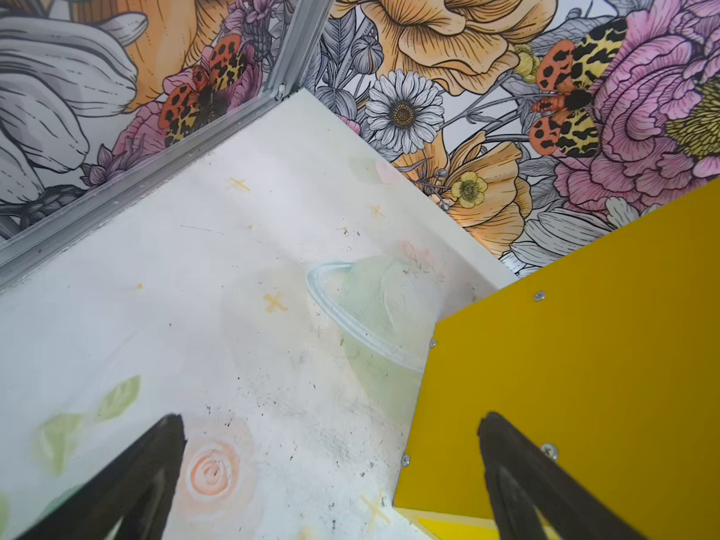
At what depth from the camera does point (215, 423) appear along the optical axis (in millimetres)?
220

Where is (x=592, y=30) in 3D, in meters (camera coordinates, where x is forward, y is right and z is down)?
(0.381, 0.276, -0.268)

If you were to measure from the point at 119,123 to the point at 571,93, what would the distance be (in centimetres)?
53.6

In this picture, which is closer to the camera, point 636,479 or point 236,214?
point 636,479

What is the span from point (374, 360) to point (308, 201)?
0.634ft

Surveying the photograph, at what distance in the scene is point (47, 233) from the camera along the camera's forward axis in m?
0.236

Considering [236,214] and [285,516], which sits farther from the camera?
[236,214]

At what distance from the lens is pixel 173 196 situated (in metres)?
0.275

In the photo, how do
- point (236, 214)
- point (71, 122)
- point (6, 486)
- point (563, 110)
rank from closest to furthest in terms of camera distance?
point (6, 486) → point (71, 122) → point (236, 214) → point (563, 110)

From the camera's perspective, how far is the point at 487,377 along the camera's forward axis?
0.895 ft

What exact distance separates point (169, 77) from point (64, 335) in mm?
234

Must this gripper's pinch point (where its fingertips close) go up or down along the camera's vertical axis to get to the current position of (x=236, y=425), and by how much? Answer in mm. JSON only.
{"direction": "down", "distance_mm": 63}

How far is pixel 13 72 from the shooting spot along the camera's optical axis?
0.519ft

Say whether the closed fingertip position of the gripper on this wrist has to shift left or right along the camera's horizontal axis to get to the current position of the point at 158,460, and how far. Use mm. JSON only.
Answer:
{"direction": "left", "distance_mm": 44}

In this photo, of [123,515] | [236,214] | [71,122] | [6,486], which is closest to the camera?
[123,515]

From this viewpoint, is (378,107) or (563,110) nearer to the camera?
(563,110)

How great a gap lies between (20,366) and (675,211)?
44.2cm

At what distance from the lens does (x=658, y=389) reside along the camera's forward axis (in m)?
0.173

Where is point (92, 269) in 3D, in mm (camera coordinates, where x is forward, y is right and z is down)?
(215, -205, 0)

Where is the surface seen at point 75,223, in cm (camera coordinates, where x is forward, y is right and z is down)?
(25.4, -26.1, -3.9)

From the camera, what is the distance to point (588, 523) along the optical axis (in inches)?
2.60

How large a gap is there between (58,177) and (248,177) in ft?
0.542

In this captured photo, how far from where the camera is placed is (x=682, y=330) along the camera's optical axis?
0.181 metres

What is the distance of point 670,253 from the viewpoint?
0.213m

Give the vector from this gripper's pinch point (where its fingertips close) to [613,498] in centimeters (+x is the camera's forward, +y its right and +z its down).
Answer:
(6.6, 13.0, 5.4)

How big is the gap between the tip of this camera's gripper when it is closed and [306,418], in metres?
0.183

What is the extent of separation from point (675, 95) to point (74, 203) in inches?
26.68
